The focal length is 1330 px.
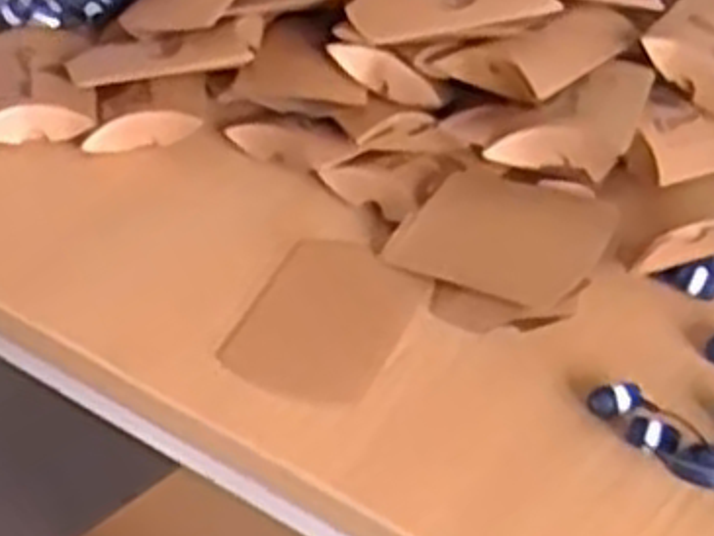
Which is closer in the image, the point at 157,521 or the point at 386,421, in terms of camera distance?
the point at 386,421

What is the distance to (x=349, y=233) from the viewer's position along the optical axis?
0.548 metres

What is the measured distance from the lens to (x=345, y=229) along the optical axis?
21.66 inches

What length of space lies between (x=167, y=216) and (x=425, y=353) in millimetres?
125

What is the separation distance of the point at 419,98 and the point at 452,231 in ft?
0.239

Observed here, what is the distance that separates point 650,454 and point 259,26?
26.1 cm

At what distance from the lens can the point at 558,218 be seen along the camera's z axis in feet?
1.704

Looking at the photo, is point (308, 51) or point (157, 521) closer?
point (308, 51)

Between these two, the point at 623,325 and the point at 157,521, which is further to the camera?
the point at 157,521

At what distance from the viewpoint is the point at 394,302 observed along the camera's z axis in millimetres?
516

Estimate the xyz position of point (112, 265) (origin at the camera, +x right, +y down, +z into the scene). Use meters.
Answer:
(-0.095, -0.001, 0.514)

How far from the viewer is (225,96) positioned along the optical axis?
60.5 centimetres

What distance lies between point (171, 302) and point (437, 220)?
0.366ft

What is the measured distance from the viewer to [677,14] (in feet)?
1.918

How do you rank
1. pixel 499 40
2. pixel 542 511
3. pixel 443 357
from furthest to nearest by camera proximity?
pixel 499 40
pixel 443 357
pixel 542 511

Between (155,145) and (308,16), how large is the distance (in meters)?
0.087

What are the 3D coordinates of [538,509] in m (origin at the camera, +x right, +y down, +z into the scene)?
(0.061, 0.081, 0.443)

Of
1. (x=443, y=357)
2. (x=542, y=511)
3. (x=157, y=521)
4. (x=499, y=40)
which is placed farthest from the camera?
(x=157, y=521)

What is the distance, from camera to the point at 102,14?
629 millimetres

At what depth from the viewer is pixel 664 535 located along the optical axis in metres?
0.440

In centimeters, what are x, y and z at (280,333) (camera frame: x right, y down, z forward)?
(-2.9, 2.5, 49.7)

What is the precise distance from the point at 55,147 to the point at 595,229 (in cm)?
23.5

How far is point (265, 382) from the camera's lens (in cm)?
47.9
